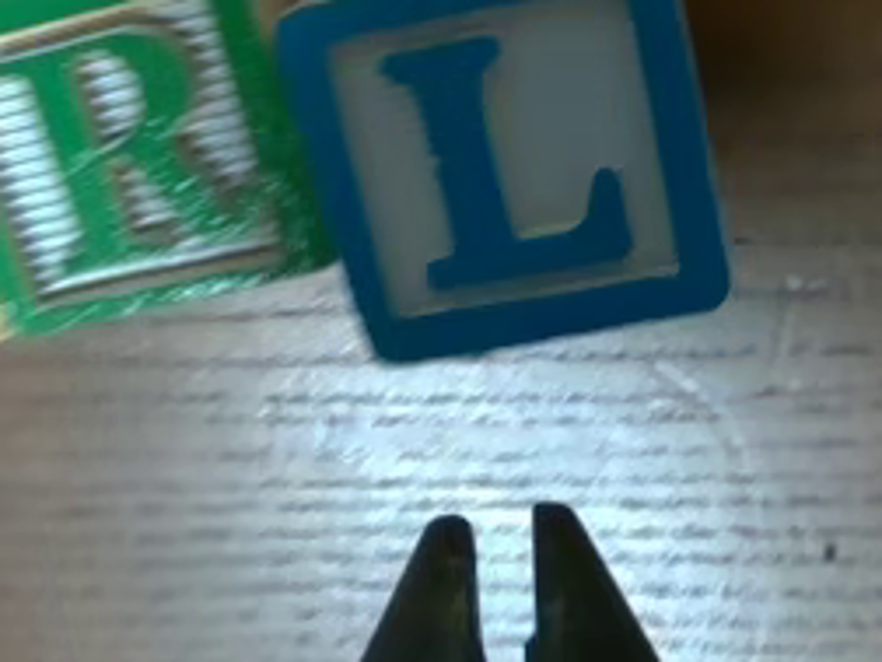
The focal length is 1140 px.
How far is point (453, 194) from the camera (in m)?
0.09
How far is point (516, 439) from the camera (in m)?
0.13
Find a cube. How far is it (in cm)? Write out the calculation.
Pixel: (488, 64)
Edges: (318, 178), (698, 99)
Span in pixels = sqrt((698 - 318)^2 + (178 - 99)^2) = 388 px
Physical span: about 2.9 cm
Distance from the camera = focal length * physical span / span in pixels = 1140 * 2.9 / 388 = 8.5 cm
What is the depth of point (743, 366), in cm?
12.1
